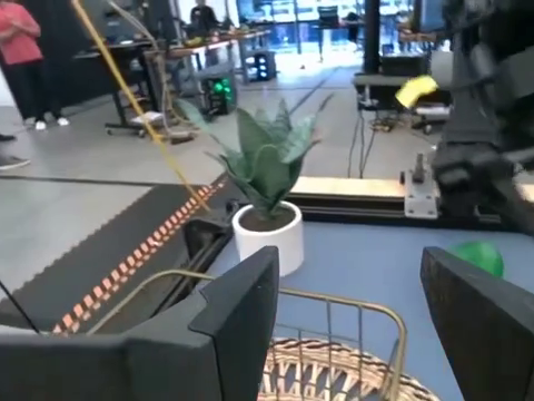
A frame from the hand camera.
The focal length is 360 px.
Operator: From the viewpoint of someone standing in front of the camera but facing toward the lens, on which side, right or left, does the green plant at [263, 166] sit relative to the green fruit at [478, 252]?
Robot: right
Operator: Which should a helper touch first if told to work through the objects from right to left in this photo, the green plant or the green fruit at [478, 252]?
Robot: the green fruit
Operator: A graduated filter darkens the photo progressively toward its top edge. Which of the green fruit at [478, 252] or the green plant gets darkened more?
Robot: the green plant
